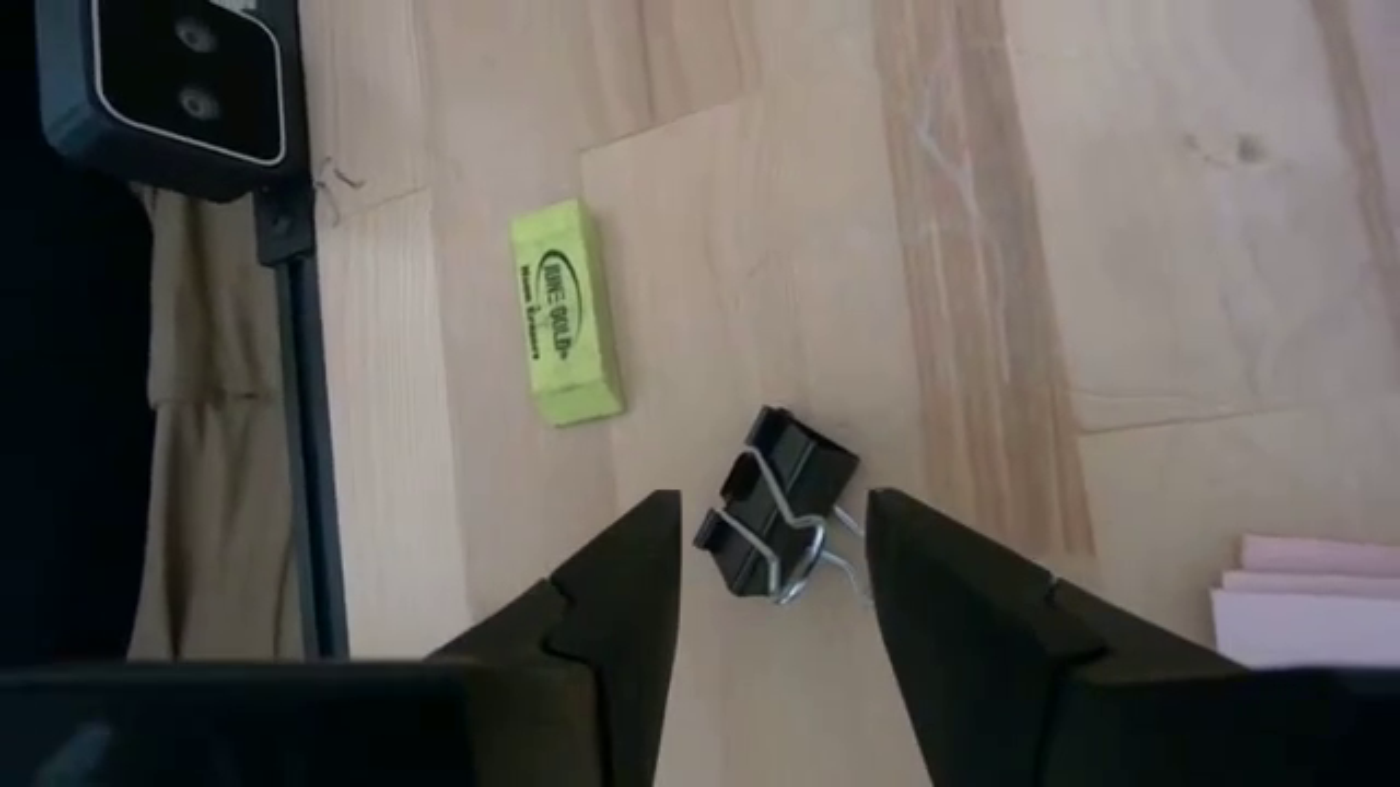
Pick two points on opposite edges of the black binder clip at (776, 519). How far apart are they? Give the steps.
Actual size ≈ 3.8 cm
Edge pixels: (773, 407), (779, 601)
Apparent size = √((779 − 773)² + (601 − 407)²) = 194 px
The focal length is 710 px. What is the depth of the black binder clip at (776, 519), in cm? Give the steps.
Depth = focal length × actual size / apparent size = 710 × 3.8 / 194 = 13.9 cm
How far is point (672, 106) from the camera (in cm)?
15.5
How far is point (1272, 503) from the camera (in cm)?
11.0
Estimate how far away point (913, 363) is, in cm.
13.3
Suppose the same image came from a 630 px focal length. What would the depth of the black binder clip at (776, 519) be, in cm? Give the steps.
Depth = focal length × actual size / apparent size = 630 × 3.8 / 194 = 12.3 cm
